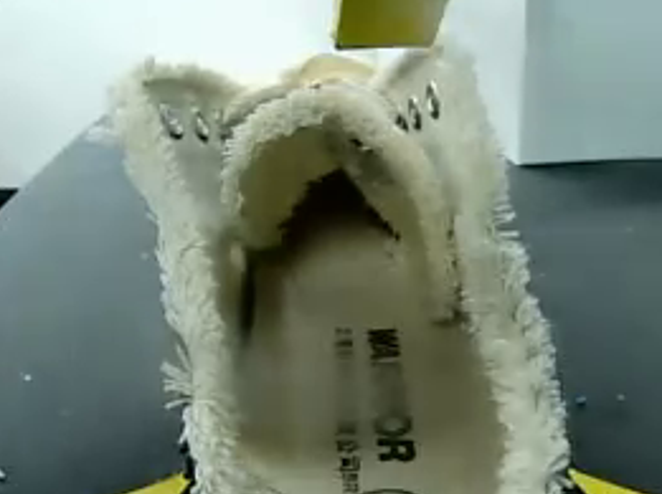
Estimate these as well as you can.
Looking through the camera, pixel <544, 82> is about 0.312 m away.
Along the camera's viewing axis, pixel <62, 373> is 0.178 m out.
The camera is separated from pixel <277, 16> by 1.414 m.
